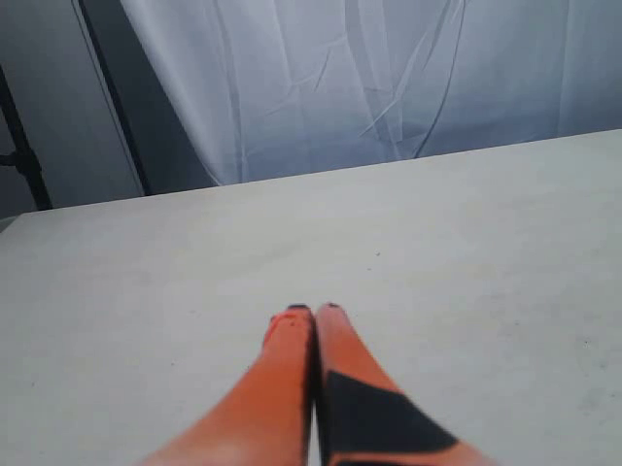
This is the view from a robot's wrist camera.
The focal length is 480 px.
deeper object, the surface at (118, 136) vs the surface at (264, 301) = surface at (118, 136)
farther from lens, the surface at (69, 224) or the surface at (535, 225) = surface at (69, 224)
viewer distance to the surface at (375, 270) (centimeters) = 46.6
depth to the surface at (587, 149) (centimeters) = 64.4
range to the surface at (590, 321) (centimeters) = 37.1
